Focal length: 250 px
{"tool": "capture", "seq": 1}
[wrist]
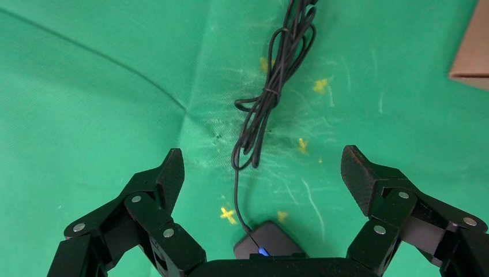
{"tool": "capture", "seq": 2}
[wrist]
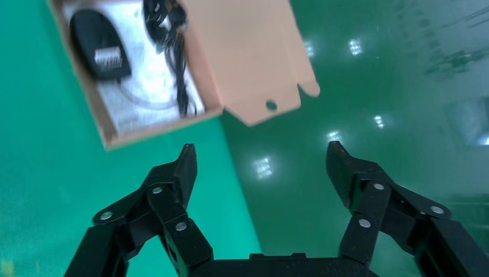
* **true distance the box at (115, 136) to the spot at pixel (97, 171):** 5.3 centimeters
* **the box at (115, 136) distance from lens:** 35.3 centimeters
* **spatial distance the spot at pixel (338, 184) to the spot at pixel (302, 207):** 36.7 centimeters
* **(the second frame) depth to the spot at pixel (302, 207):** 48.2 centimeters
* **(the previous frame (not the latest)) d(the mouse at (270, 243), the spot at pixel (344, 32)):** 21.9 centimeters
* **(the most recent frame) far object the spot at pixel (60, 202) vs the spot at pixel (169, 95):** the spot at pixel (169, 95)
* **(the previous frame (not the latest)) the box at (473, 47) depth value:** 24.6 centimeters
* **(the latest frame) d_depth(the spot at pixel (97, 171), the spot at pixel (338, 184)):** 21.0 centimeters
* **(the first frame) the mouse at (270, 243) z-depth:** 26.5 centimeters
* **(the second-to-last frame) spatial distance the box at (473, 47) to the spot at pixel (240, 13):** 23.3 centimeters
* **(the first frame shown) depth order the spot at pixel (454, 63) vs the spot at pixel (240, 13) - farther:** the spot at pixel (454, 63)
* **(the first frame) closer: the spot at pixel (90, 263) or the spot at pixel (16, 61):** the spot at pixel (90, 263)
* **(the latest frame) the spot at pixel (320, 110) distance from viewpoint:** 51.2 centimeters
